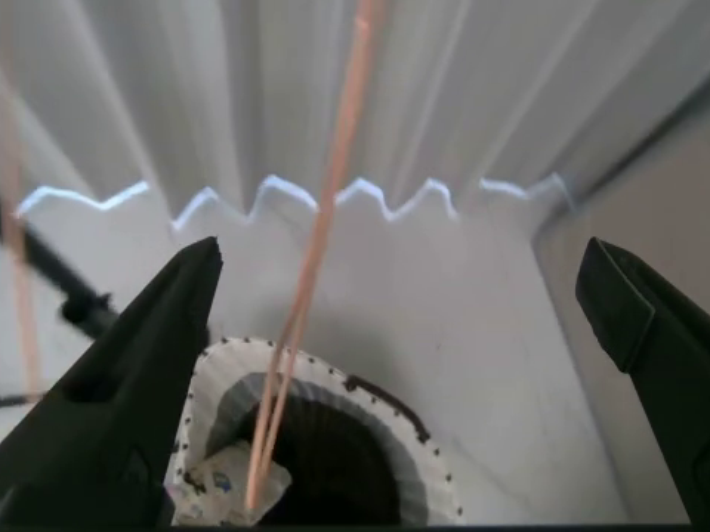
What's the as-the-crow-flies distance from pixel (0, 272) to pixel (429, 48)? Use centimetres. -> 109.8 cm
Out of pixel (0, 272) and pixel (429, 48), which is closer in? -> pixel (429, 48)
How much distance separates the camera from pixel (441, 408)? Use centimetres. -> 118.0 cm
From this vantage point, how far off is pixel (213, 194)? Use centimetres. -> 127.7 cm
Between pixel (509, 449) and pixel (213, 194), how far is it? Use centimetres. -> 100.4 cm
